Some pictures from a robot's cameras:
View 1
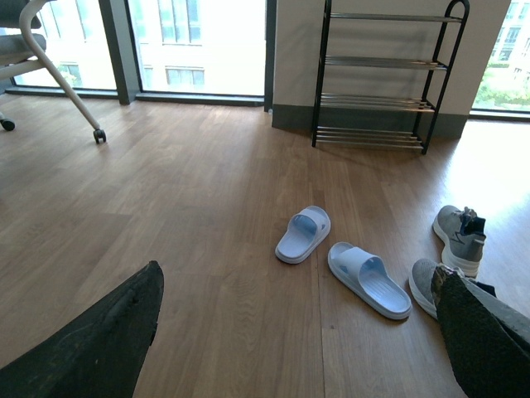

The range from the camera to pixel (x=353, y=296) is seventy-two centimetres.
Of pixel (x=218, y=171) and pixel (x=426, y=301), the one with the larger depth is pixel (x=218, y=171).
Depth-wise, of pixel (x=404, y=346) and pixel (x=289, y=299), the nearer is pixel (x=404, y=346).
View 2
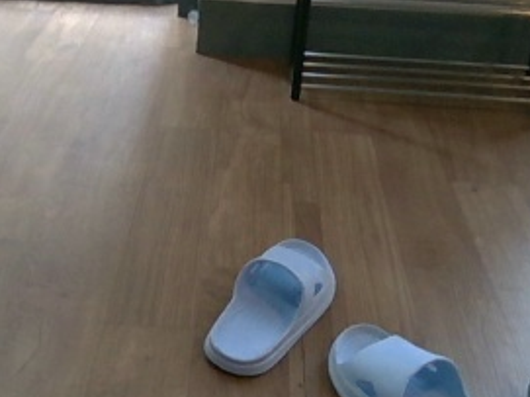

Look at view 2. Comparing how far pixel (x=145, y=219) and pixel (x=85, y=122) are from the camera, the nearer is pixel (x=145, y=219).
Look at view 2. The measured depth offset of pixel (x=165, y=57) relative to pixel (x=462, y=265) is sixty centimetres.
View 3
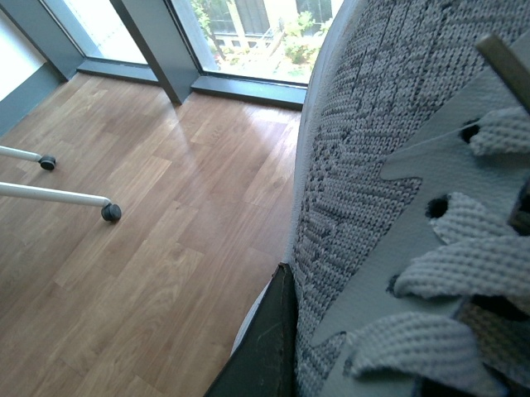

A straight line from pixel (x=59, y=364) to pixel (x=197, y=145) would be seventy-three centimetres long.
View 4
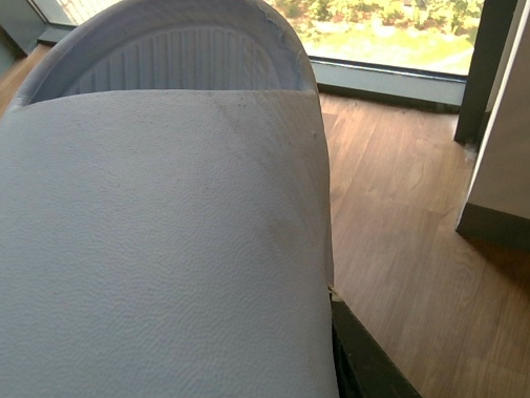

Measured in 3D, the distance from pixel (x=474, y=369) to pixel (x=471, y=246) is twenty-three centimetres.
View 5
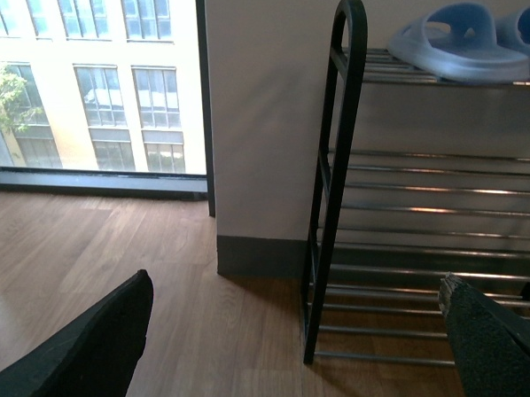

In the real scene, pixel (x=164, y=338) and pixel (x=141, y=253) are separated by twenty-nine centimetres, point to point.
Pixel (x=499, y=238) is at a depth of seventy centimetres.
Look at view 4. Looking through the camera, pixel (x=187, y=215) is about seven centimetres away.
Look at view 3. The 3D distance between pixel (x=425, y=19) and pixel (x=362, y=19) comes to two centimetres.
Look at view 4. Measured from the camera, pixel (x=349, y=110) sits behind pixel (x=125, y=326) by one hundred centimetres.
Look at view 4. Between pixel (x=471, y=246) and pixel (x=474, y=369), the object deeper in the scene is pixel (x=471, y=246).
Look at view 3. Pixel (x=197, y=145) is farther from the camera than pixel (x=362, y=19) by one hundred four centimetres.
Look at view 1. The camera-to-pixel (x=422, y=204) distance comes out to one hundred one centimetres.
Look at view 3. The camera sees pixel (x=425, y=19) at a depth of seven centimetres.
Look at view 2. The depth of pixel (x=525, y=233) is one hundred seven centimetres.
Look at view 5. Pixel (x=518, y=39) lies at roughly forty centimetres from the camera.
